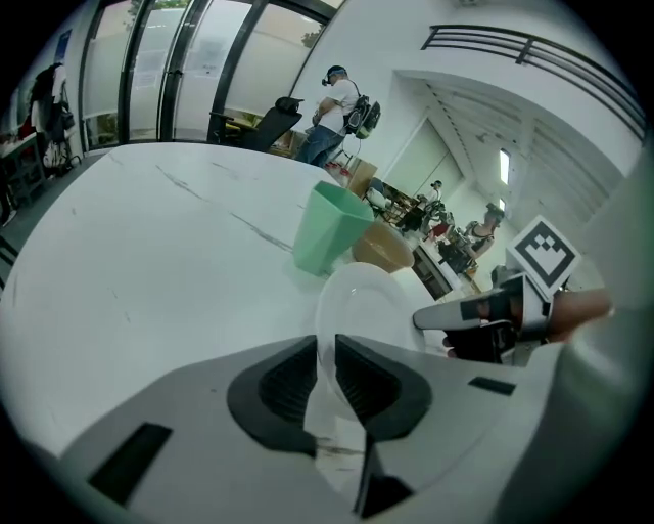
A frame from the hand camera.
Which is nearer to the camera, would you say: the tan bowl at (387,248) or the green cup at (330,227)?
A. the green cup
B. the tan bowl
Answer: A
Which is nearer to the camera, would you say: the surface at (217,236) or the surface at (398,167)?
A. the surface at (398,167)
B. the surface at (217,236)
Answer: B
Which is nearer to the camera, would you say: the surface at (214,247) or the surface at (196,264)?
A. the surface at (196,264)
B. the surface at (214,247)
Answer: A
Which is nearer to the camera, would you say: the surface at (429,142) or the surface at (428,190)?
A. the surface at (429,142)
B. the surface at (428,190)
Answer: A
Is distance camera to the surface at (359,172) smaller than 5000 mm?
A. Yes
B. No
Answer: A
